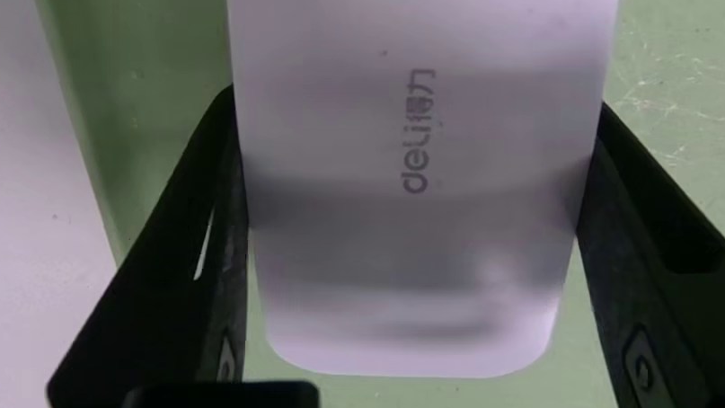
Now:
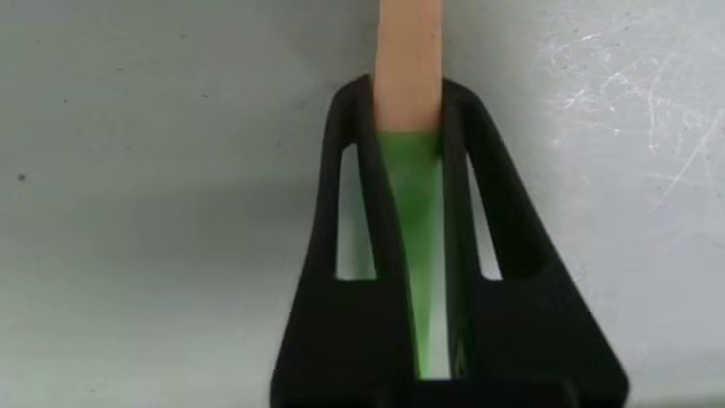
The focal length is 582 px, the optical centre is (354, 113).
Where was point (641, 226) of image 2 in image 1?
out of view
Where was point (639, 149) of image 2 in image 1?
out of view
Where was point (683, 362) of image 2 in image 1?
out of view
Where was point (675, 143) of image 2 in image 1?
out of view
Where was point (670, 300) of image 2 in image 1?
out of view
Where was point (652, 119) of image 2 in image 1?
out of view
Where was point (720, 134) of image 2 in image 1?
out of view
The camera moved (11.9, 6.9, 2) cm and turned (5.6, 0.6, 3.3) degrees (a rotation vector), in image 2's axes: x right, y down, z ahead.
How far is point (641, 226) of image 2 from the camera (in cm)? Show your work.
Match in image 1: out of view, so can't triangulate
Estimated depth ~ 12.7 cm
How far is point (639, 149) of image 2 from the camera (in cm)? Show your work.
Match in image 1: out of view, so can't triangulate
Estimated depth ~ 12.2 cm
